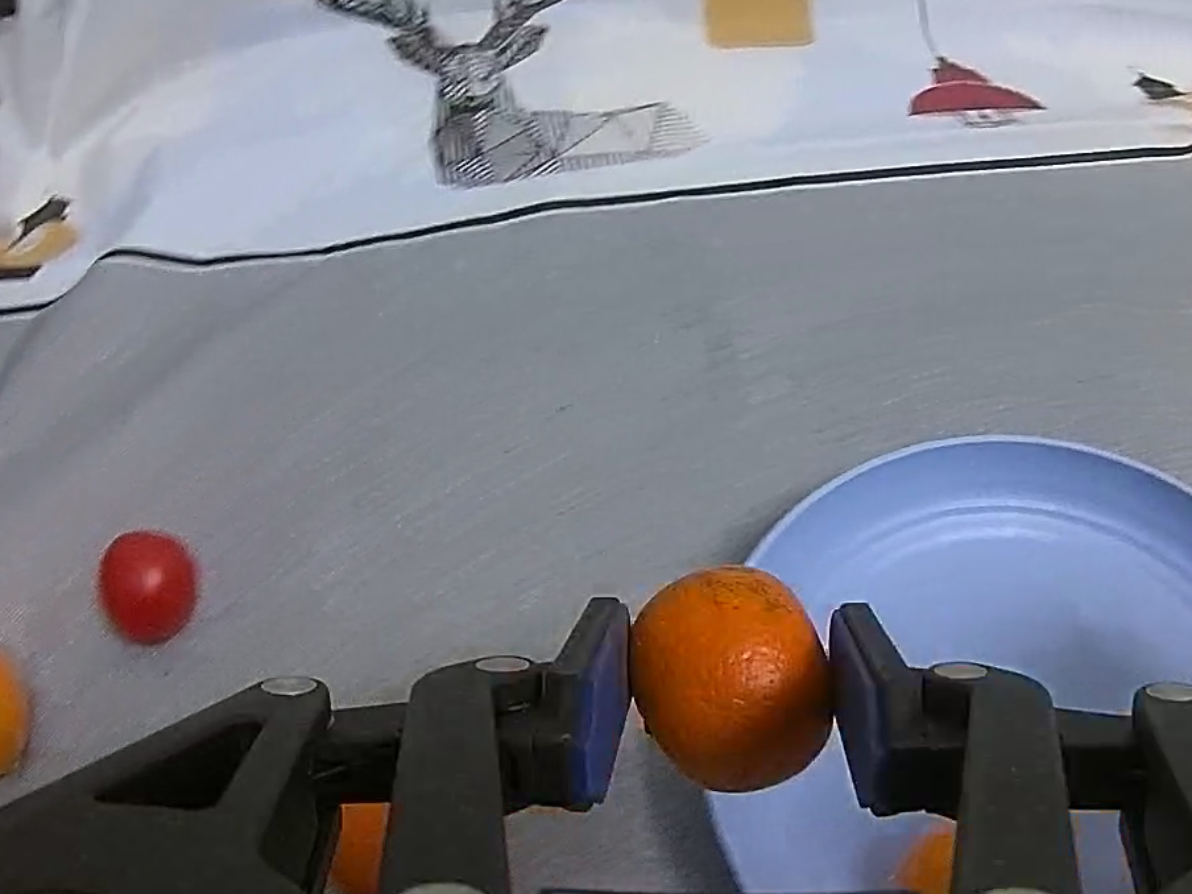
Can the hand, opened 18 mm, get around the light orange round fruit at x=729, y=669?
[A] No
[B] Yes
A
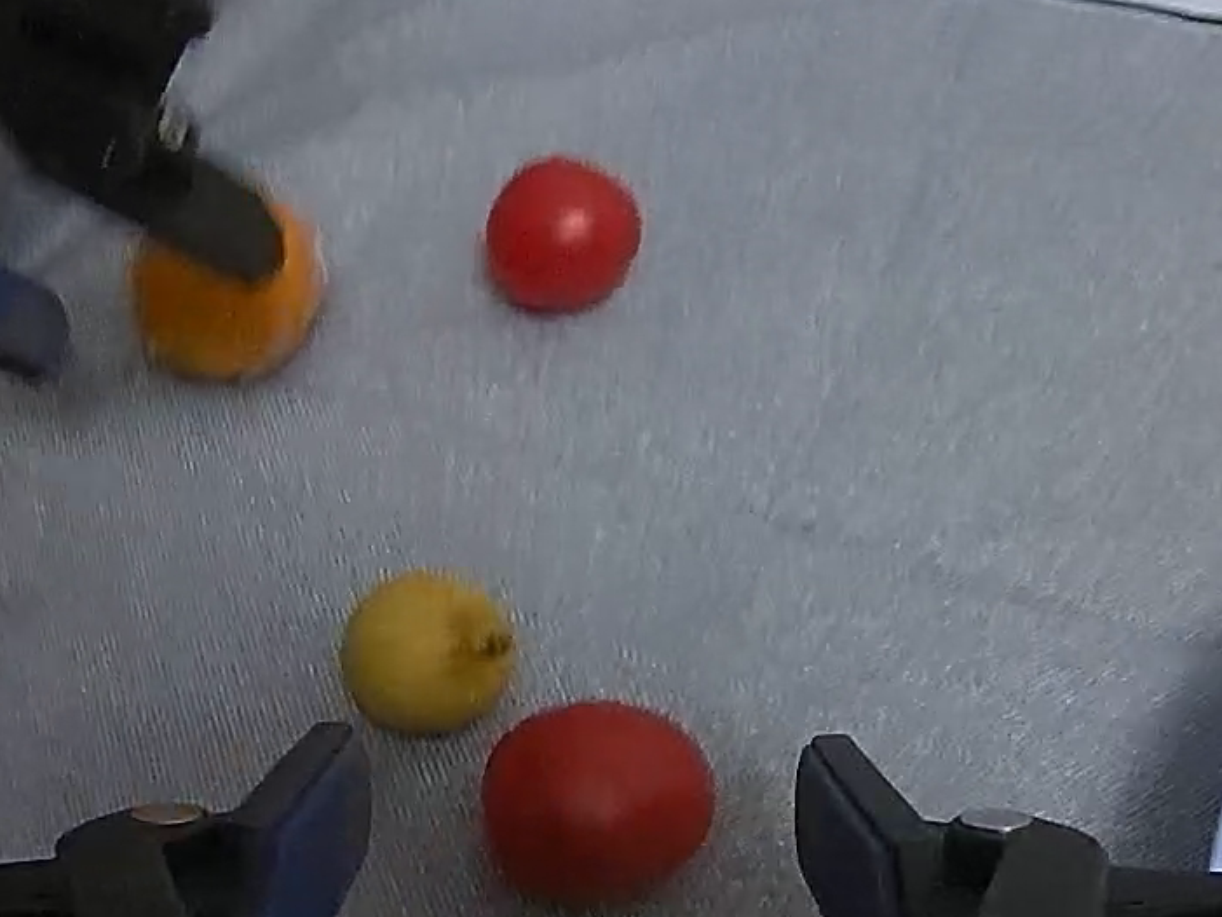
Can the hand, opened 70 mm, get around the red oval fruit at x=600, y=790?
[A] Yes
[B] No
A
